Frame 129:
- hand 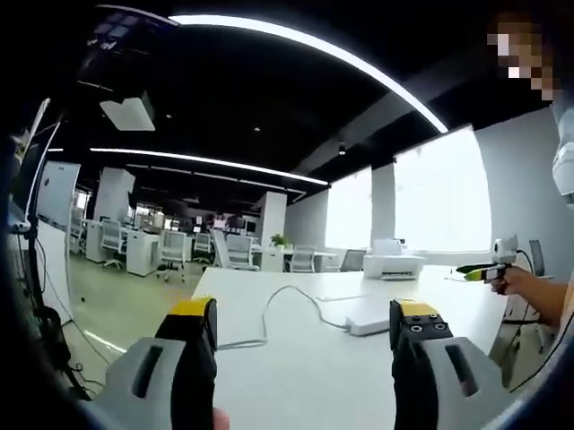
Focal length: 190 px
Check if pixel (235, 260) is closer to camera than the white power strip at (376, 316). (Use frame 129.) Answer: No.
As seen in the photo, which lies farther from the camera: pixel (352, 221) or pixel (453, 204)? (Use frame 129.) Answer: Pixel (352, 221).
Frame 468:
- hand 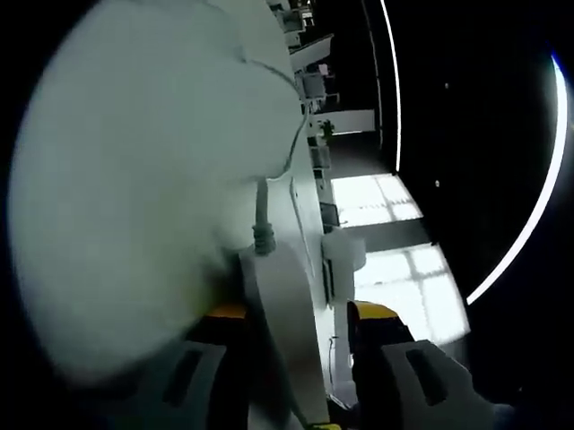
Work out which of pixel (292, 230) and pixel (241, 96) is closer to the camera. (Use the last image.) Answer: Pixel (241, 96).
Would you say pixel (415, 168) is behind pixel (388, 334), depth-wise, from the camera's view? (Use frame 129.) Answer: Yes.
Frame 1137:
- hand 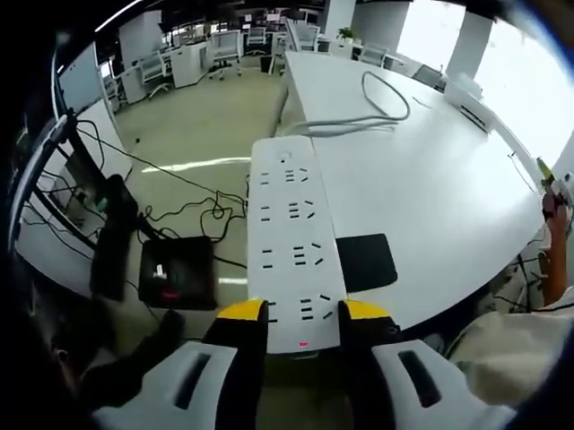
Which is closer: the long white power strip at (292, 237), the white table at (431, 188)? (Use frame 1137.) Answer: The long white power strip.
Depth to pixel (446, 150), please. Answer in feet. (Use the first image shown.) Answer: 7.1 feet.
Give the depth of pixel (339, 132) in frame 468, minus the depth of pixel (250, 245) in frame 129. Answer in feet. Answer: 7.0 feet.
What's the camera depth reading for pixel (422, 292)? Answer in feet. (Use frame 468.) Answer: 7.2 feet.
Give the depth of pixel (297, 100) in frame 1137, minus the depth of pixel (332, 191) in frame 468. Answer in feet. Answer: -13.0 feet.
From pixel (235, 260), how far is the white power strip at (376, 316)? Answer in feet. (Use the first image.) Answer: 9.6 feet.
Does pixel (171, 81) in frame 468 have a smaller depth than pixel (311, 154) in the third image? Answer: Yes.
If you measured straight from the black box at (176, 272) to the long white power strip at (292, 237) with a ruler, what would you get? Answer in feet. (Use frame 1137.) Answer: 2.9 feet.
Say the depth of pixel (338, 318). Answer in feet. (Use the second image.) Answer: 7.2 feet.
